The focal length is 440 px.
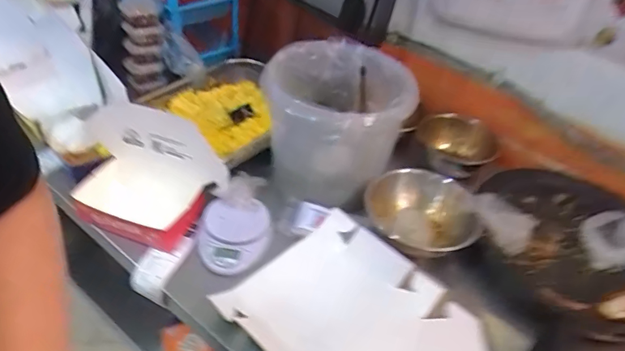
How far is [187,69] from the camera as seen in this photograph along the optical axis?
1.03 m

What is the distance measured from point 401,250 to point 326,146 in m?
0.21

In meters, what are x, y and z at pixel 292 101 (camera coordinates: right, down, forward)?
(-0.030, -0.112, 0.668)

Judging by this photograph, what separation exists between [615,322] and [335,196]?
0.47m

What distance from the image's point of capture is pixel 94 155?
83.3cm

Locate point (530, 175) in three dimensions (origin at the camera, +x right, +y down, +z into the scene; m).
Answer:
(0.436, -0.001, 0.888)

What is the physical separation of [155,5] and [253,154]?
1.401 ft

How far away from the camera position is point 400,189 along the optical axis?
0.83 m

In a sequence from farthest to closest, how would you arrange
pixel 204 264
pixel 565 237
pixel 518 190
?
pixel 518 190 > pixel 565 237 > pixel 204 264

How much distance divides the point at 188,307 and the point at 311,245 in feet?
0.71

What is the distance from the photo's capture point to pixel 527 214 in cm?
81.2

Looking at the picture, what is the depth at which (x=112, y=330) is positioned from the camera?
133.8cm

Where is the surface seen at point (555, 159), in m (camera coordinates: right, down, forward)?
(0.499, -0.033, 0.913)

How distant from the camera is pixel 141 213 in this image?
0.83 m

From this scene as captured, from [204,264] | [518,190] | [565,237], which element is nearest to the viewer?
[204,264]

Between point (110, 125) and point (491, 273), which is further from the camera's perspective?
point (110, 125)

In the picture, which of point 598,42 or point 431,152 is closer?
point 598,42

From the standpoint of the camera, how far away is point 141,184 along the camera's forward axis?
817 millimetres

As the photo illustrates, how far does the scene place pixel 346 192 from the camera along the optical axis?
815mm

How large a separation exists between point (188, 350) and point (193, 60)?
80.0cm

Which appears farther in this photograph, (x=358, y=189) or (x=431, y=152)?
(x=431, y=152)

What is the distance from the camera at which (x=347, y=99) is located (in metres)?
0.89

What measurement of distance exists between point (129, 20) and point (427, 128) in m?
0.68
